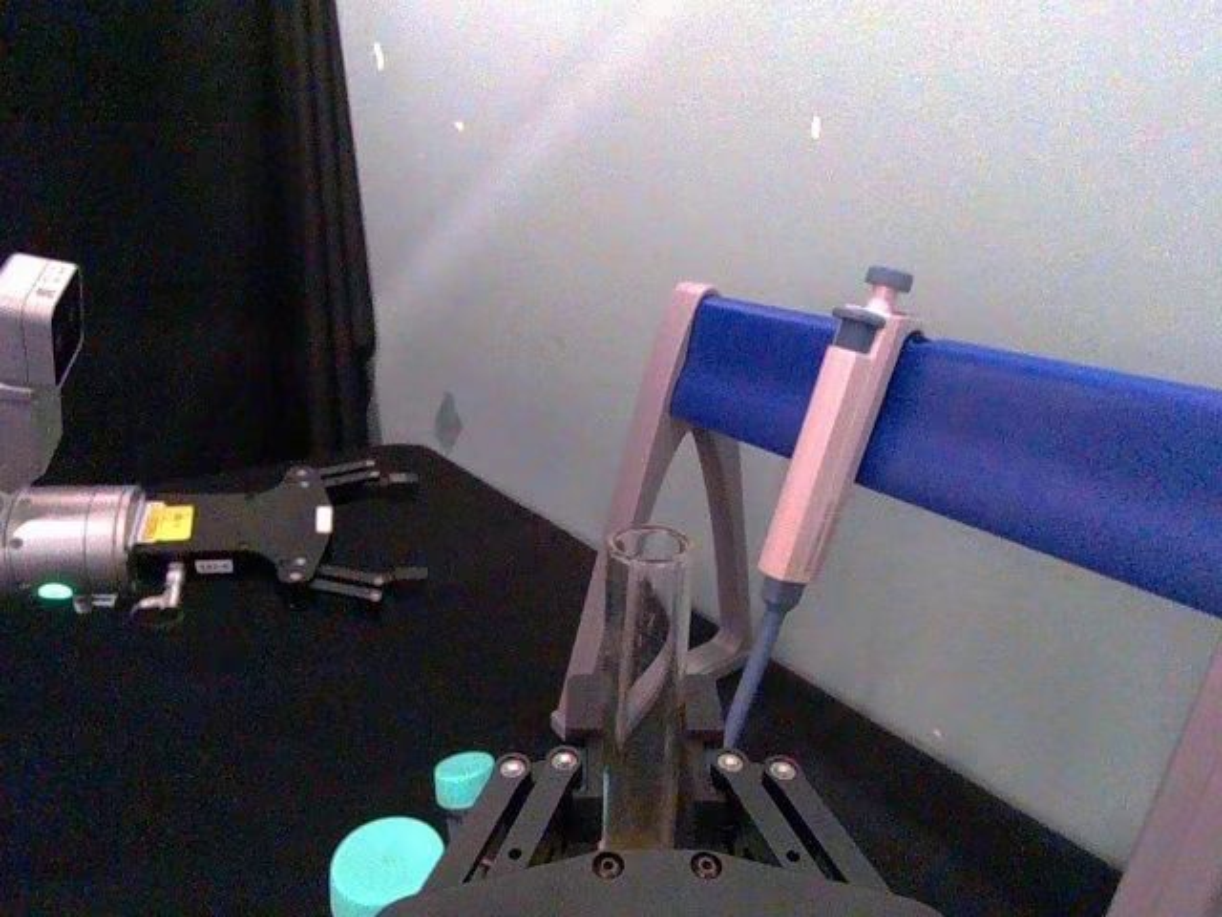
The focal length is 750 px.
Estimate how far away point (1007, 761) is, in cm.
43.1
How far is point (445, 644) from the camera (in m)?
0.550
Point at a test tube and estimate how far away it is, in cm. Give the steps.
Pixel: (638, 782)
Edges: (611, 686), (680, 689)
Span in pixels = √((680 - 611)² + (689 - 686)²) = 69 px
True span ≈ 1.3 cm
Distance = focal length · true span / span in pixels = 750 · 1.3 / 69 = 14.1 cm
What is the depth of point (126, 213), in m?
0.832
